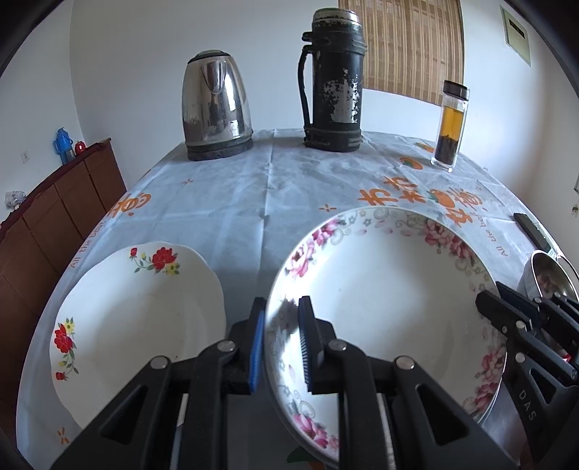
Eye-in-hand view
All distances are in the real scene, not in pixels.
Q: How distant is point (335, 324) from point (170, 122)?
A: 198.4 cm
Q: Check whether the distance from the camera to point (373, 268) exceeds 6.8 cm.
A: yes
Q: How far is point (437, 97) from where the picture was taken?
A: 119.9 cm
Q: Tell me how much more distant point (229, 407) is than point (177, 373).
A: 4.7 cm
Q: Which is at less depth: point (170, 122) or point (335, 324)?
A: point (335, 324)
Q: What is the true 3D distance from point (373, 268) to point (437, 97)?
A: 207.5 cm
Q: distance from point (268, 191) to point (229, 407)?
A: 26.5 cm
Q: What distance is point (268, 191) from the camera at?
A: 30.3 cm
